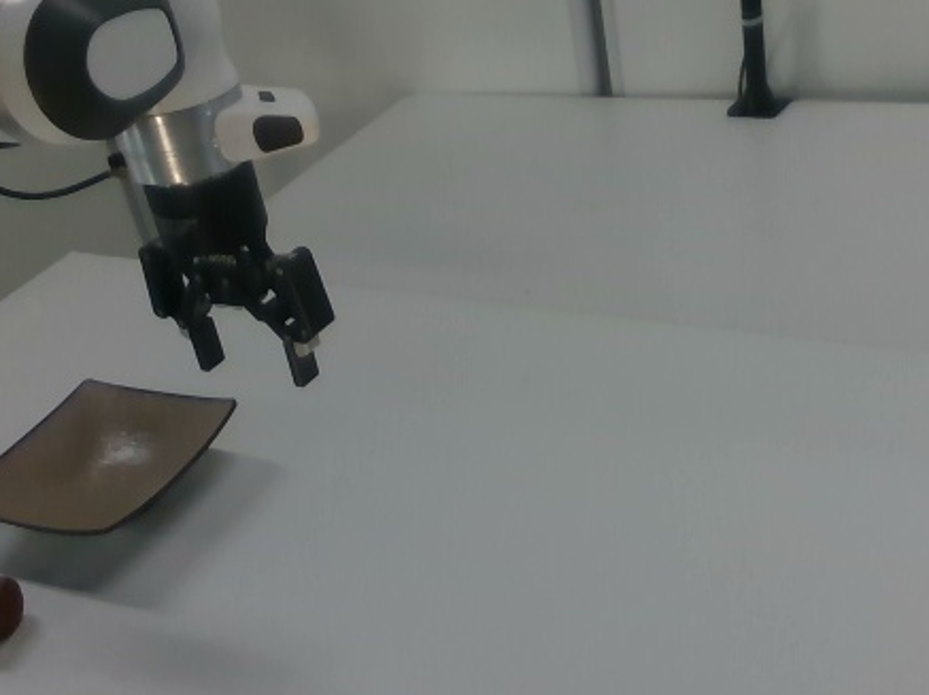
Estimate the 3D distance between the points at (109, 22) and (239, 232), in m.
0.185
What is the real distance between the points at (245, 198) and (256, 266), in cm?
4.8
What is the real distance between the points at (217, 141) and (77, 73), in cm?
13.1
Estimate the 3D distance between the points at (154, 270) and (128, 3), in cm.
24.6
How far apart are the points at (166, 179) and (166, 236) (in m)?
0.051
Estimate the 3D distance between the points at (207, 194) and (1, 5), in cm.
17.9
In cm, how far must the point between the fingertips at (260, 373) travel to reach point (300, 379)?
5.0
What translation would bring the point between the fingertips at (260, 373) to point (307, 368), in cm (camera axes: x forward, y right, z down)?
-4.0, 4.1, -0.3
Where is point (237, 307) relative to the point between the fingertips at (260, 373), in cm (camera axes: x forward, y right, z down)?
-4.3, -0.9, -4.7
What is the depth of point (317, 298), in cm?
90.0
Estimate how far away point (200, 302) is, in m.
0.944
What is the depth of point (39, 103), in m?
0.721
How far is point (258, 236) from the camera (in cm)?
88.8
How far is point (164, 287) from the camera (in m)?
0.951
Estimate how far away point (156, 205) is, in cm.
86.6
